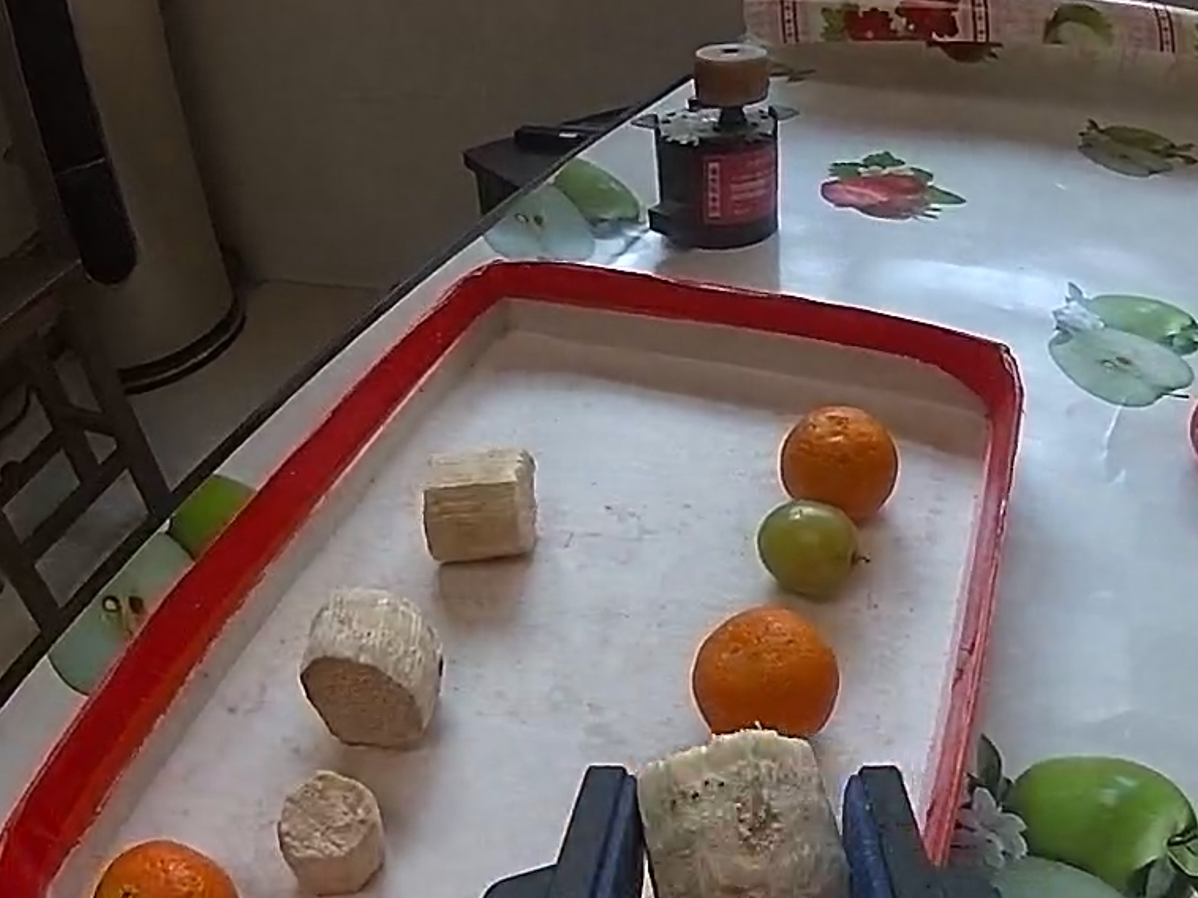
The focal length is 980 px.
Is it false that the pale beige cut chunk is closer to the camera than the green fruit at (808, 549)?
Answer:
No
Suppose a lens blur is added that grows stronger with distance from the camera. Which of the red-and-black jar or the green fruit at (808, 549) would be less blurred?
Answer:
The green fruit
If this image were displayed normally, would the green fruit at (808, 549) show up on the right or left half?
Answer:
Right
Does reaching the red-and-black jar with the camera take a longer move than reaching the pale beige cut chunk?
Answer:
Yes
